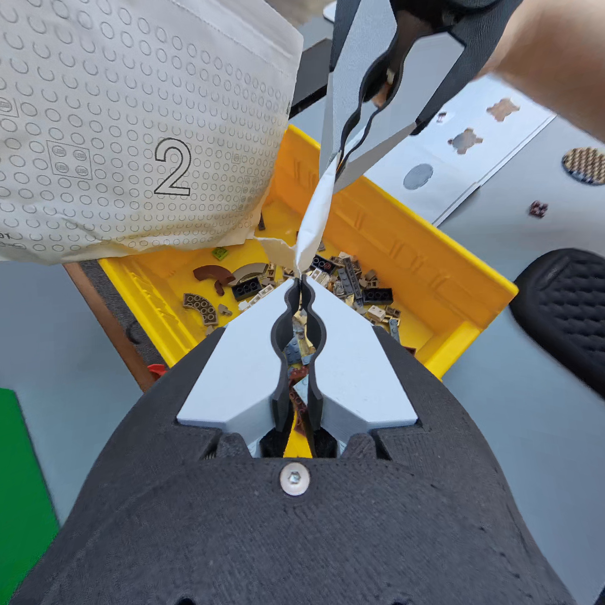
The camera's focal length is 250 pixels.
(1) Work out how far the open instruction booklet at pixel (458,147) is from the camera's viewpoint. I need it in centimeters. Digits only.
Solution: 36.3
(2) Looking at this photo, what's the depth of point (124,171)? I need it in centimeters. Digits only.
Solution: 16.7
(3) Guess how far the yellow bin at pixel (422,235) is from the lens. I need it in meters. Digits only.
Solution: 0.210
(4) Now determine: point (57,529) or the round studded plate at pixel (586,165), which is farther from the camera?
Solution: round studded plate at pixel (586,165)
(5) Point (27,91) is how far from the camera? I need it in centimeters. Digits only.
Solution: 12.5
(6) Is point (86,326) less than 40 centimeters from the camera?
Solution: Yes
